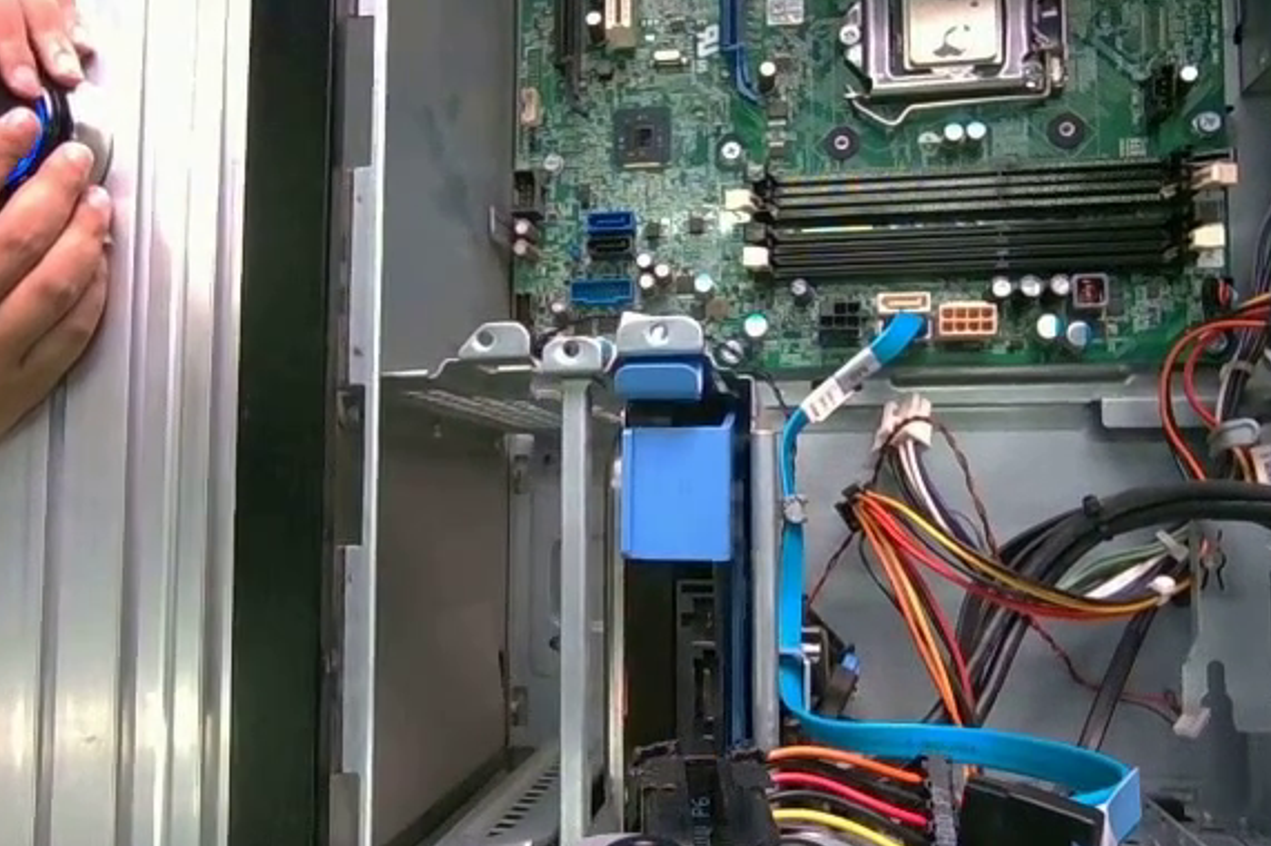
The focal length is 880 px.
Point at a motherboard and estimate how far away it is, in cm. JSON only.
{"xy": [806, 125], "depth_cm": 31.7}
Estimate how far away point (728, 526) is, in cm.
17.4
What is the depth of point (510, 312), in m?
0.33
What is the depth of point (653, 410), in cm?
18.0
